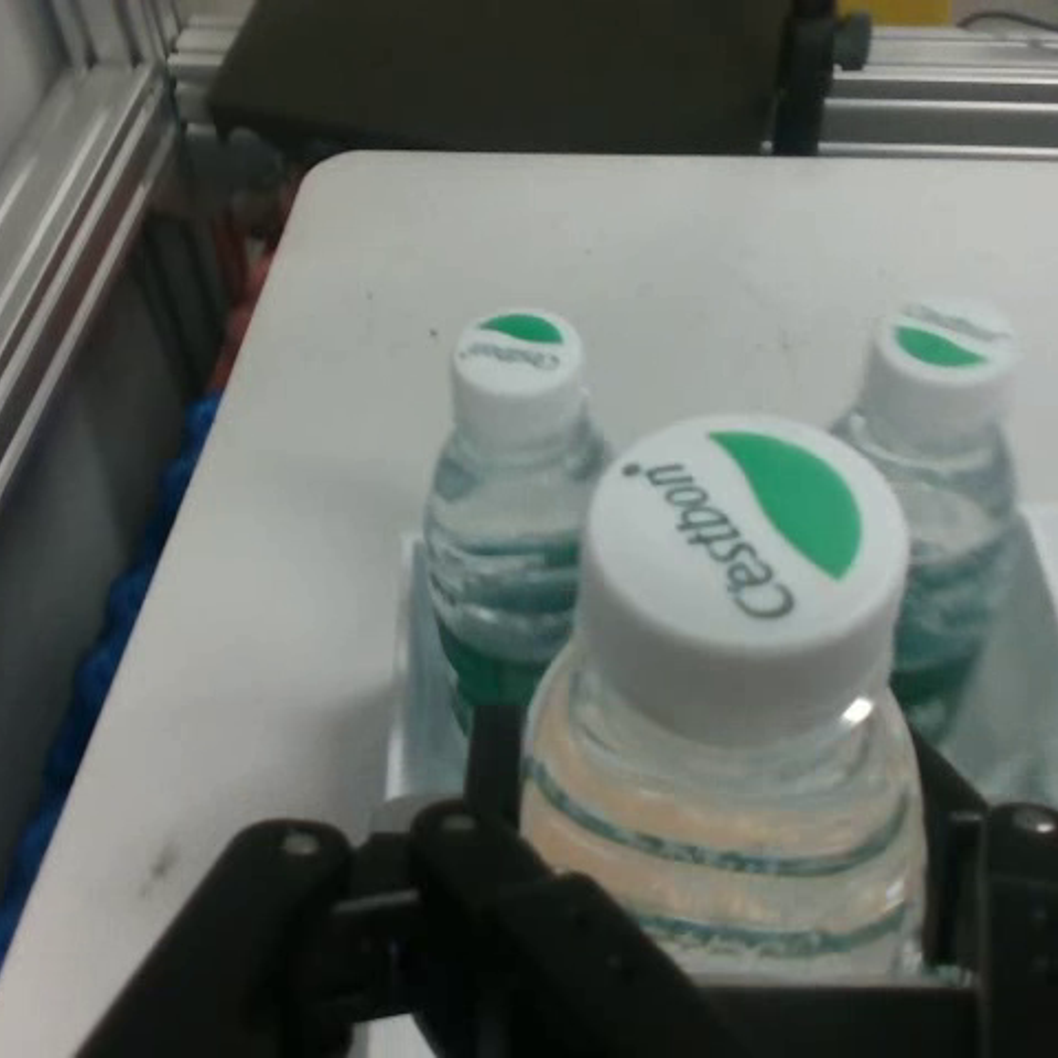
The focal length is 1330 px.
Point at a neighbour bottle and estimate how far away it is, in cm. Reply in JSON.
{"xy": [523, 457], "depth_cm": 32.5}
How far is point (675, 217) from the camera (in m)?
0.640
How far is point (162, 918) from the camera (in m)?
0.436
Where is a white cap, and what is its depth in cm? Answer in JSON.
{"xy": [519, 362], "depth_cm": 31.3}
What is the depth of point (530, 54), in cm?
75.5
